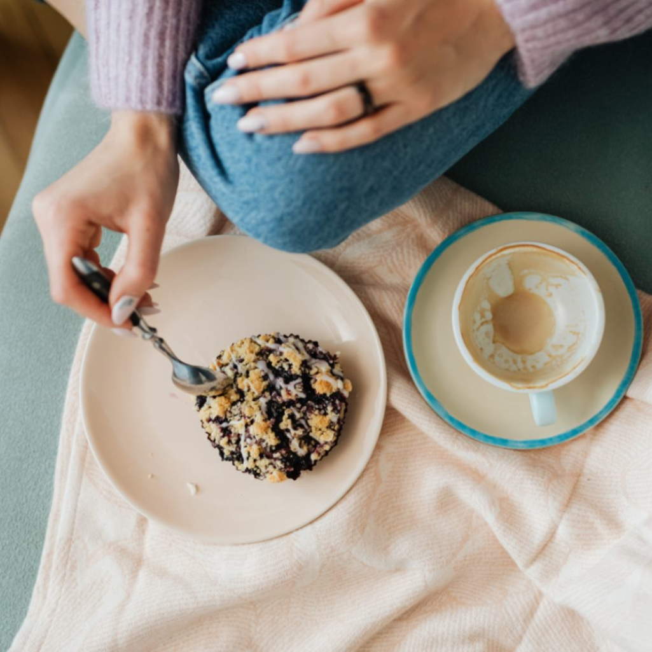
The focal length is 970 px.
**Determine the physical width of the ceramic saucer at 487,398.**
About 6.0 inches.

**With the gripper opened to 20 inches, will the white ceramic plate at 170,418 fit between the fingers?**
Yes.

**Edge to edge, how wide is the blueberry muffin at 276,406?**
It measures about 3.6 inches.

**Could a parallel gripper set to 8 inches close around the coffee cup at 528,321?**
Yes.

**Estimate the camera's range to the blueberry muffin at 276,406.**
It's about 23.8 inches away.

